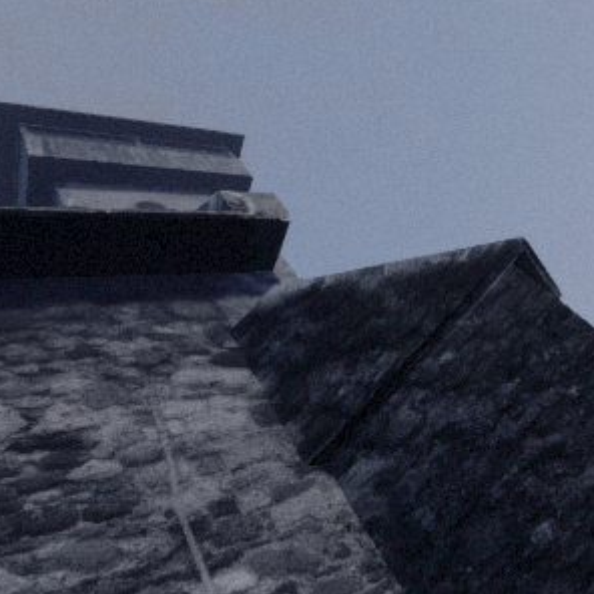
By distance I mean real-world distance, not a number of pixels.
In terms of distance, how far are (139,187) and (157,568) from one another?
9.89 m

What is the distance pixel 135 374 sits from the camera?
4054 millimetres

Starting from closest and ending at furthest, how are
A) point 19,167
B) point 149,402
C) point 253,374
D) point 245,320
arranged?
1. point 149,402
2. point 253,374
3. point 245,320
4. point 19,167

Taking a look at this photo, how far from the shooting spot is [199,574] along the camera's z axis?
9.77 feet

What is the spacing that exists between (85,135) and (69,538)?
35.4 feet

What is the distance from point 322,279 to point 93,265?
1.68 meters

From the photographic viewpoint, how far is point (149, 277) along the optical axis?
502cm

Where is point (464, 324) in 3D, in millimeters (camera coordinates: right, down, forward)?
(922, 148, 3401)

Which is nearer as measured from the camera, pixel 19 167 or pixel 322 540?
pixel 322 540

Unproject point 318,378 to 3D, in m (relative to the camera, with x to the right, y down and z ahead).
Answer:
(0.15, 0.48, 3.88)

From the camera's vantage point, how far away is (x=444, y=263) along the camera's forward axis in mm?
3639

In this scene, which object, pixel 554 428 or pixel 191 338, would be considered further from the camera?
pixel 191 338

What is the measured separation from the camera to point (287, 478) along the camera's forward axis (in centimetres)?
355

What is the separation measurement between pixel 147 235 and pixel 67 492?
2.05 m

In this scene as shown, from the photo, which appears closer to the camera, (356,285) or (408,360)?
(408,360)

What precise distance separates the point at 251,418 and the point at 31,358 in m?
1.30

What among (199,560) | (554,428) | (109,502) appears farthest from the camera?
(109,502)

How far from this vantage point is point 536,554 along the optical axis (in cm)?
268

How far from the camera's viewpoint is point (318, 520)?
10.9ft

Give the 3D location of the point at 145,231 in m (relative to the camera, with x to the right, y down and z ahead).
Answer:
(-1.03, -0.47, 4.77)

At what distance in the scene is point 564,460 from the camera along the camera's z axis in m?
2.75

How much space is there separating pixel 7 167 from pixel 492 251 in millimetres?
11229

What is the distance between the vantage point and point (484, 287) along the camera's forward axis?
3417 millimetres
